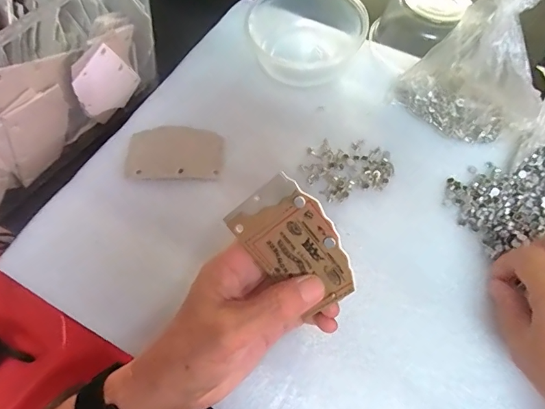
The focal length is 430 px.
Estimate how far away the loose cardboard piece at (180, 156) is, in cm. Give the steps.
Edge pixels: (127, 152), (223, 152)
Real size ~ 8.6 cm
Apparent size = 223 - 127 = 96 px
Distance = focal length * real size / apparent size = 430 * 8.6 / 96 = 38.5 cm
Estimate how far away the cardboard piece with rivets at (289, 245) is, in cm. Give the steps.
Edge pixels: (255, 191), (339, 301)
Real size ~ 8.5 cm
Apparent size = sqrt((339 - 255)**2 + (301 - 191)**2) = 138 px
Distance = focal length * real size / apparent size = 430 * 8.5 / 138 = 26.5 cm
